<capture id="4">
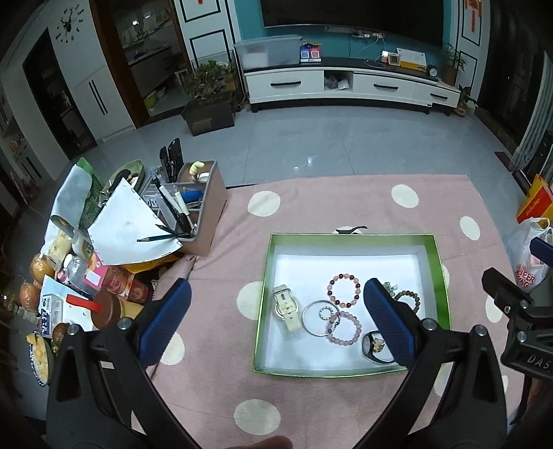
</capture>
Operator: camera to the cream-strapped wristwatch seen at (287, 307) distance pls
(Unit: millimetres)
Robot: 267
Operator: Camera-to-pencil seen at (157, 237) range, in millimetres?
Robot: 306
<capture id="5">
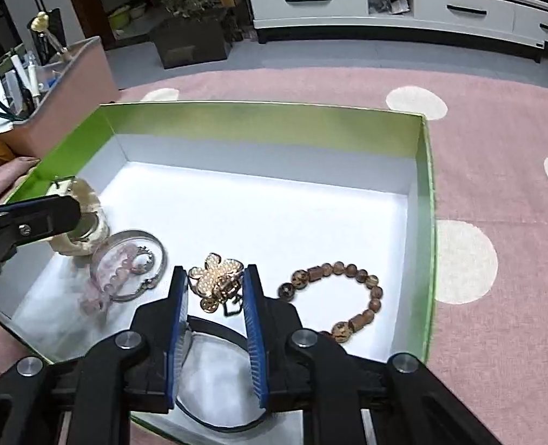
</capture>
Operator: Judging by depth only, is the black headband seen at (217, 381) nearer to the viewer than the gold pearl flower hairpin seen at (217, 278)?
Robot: No.
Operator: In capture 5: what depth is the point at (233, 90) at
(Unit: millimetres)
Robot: 384
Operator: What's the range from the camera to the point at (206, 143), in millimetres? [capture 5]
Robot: 264
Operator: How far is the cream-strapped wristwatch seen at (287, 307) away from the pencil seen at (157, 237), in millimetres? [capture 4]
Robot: 229
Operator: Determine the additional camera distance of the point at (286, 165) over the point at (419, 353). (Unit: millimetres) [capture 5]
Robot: 151
